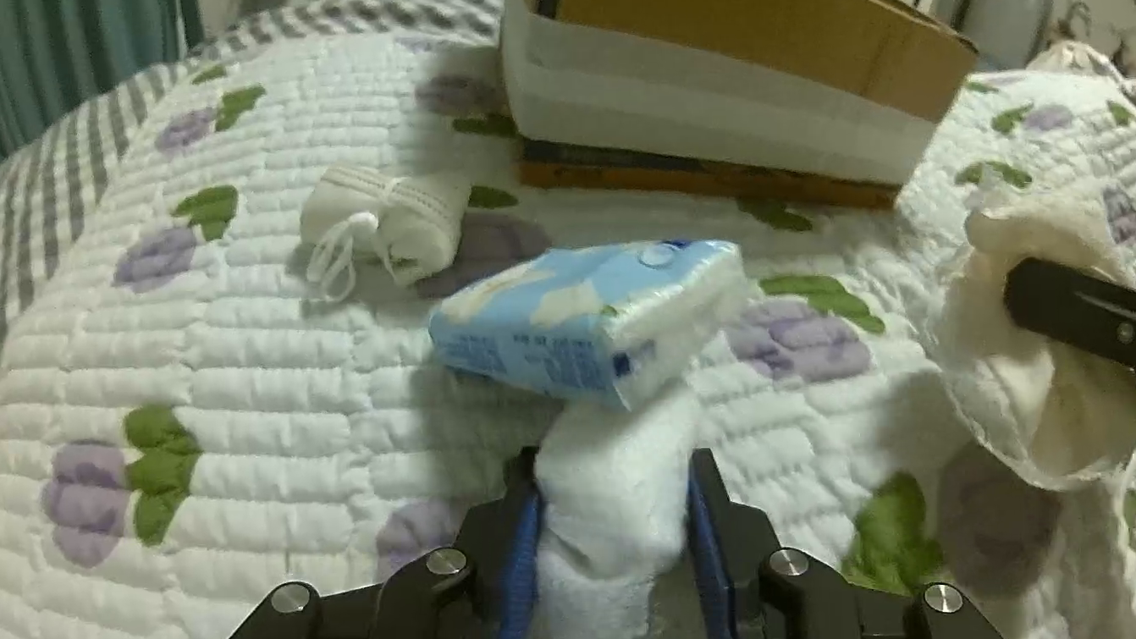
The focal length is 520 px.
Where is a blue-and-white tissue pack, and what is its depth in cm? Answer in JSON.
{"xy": [593, 322], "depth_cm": 10.0}
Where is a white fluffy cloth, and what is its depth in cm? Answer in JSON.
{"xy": [610, 517], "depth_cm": 9.4}
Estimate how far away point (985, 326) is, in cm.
10.5
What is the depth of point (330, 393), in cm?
13.8
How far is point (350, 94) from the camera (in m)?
0.223
